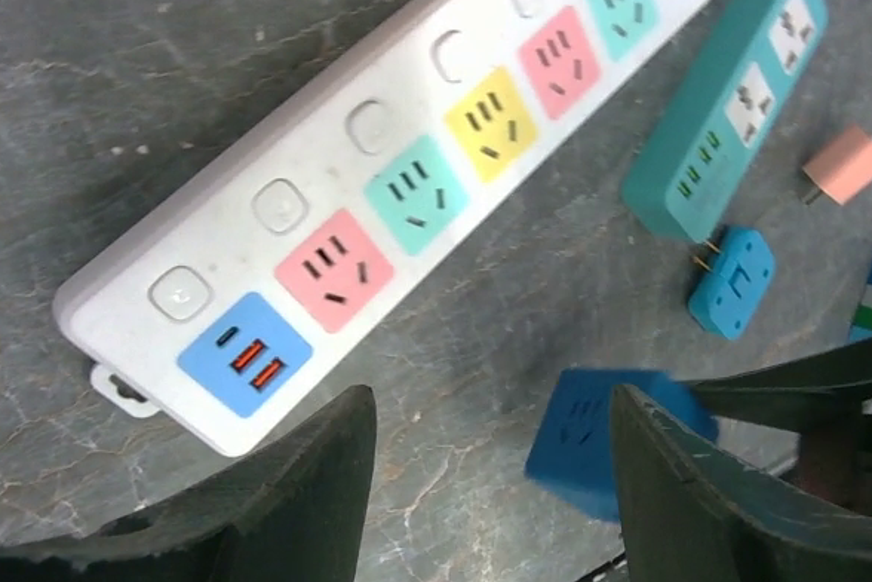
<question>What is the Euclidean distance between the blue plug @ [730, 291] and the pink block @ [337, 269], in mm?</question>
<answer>271</answer>
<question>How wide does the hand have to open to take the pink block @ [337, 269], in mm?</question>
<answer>33</answer>
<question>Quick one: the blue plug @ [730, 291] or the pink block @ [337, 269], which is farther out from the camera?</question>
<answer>blue plug</answer>
